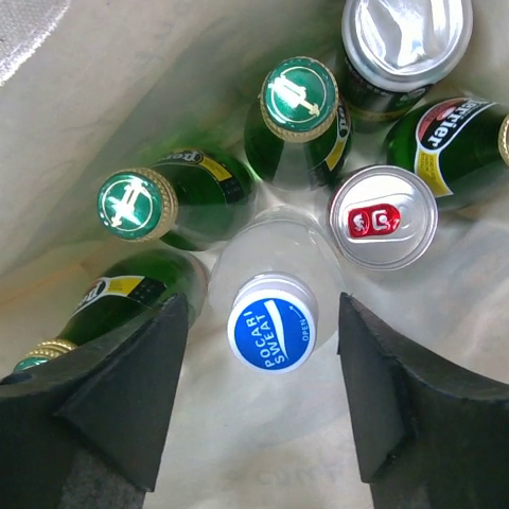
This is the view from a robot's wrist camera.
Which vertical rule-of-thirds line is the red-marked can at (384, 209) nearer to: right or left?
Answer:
Right
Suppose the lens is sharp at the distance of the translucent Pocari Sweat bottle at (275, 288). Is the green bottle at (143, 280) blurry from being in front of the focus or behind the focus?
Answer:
Behind the focus
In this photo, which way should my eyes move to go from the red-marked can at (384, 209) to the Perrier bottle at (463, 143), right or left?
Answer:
Right
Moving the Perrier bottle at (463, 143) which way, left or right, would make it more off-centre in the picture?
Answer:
Right
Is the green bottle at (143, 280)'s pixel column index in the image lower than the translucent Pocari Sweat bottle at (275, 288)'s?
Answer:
Yes
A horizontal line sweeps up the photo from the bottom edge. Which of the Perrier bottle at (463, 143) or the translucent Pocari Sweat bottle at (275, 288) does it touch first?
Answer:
The translucent Pocari Sweat bottle
